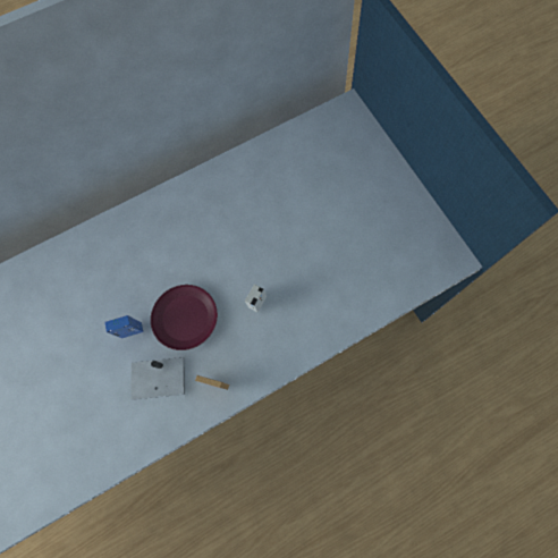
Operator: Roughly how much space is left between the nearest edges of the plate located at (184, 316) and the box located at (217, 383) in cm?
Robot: About 7.2 cm
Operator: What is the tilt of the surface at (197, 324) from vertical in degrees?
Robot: About 90 deg
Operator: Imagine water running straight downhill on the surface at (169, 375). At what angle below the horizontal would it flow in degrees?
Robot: About 0 deg
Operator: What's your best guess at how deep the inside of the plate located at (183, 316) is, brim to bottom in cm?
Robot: About 1.5 cm
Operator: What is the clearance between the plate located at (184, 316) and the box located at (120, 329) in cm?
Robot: About 2.4 cm
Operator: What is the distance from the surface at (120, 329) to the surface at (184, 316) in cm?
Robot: About 14.4 cm
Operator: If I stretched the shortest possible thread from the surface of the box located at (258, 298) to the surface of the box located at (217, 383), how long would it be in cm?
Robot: About 17.5 cm
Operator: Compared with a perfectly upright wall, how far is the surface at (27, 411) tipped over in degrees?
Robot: About 90 deg
